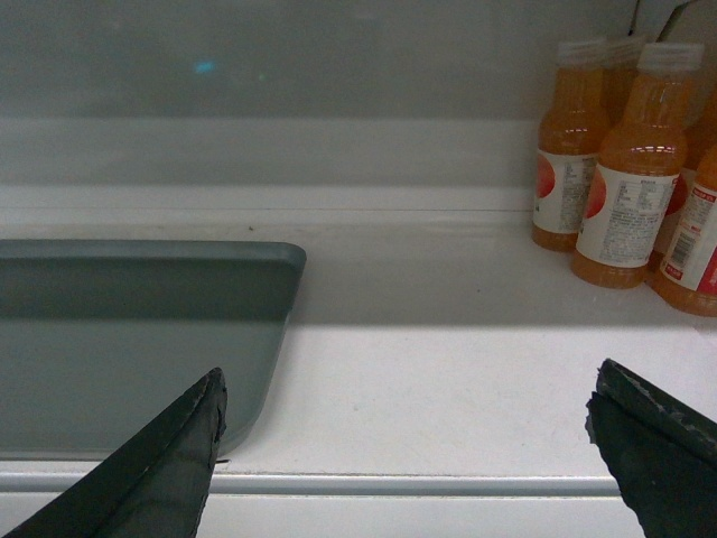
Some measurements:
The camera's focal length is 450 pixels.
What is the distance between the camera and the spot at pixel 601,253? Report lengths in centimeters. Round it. 40
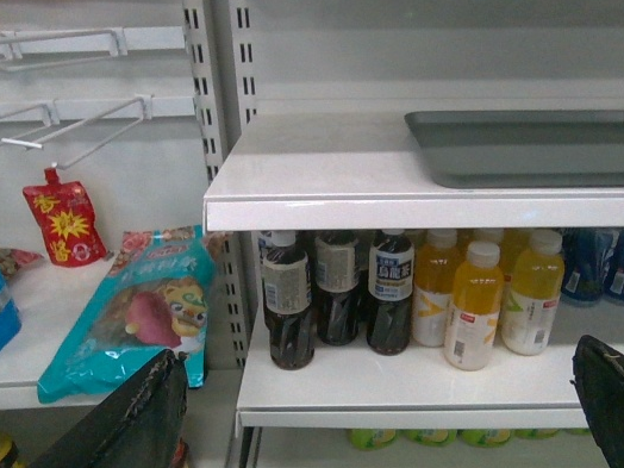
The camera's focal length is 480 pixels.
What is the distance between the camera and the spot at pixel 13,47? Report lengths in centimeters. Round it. 73
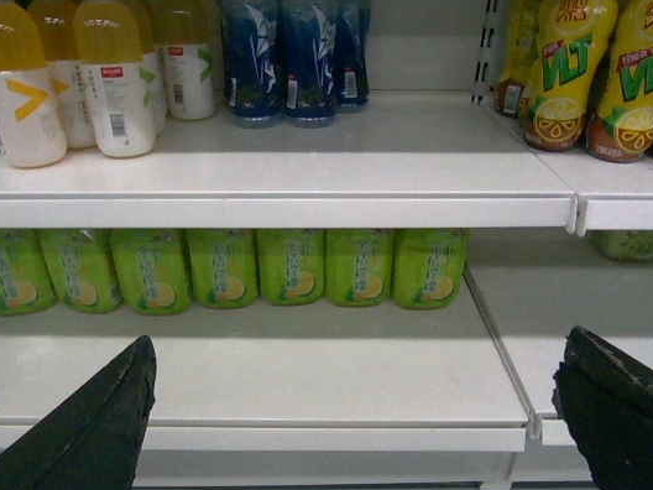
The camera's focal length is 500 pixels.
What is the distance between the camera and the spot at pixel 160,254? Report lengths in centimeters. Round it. 66
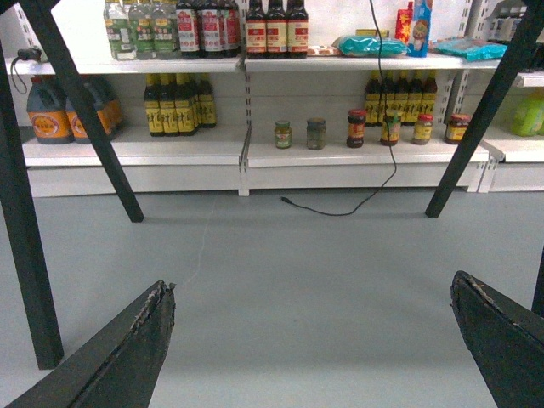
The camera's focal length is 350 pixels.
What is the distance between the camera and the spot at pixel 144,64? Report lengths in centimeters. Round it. 110
